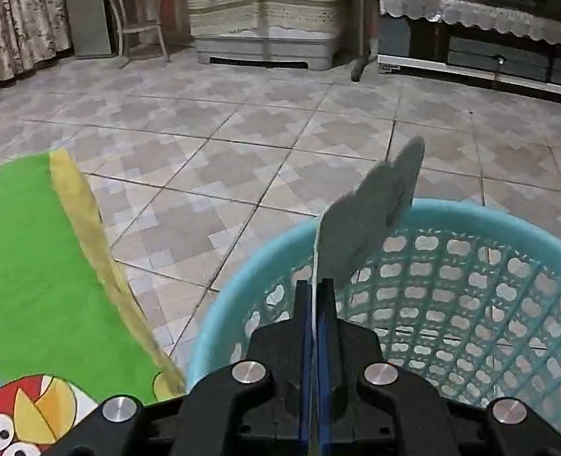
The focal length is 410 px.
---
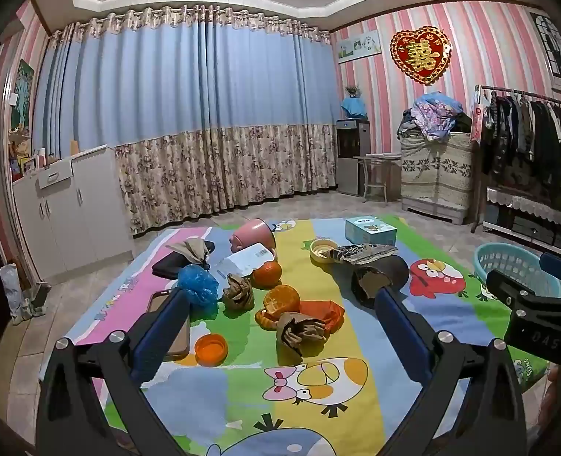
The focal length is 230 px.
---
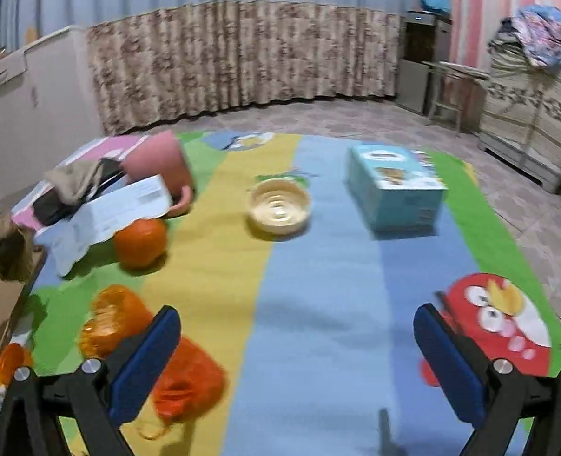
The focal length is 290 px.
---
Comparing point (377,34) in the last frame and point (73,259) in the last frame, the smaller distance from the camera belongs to point (73,259) in the last frame.
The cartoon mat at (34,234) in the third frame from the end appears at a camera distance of 11.3 inches.
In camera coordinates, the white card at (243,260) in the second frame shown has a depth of 15.0 inches.
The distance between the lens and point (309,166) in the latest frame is 14.3 inches.
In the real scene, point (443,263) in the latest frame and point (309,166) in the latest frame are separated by 8.2 inches, point to point.
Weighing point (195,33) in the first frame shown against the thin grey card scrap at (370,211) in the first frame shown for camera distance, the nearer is the thin grey card scrap at (370,211) in the first frame shown.
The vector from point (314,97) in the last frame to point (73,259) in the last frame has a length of 109.3 inches.
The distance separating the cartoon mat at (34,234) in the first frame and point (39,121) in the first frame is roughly 67.7 inches.
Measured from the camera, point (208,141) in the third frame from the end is 54.4 inches away.
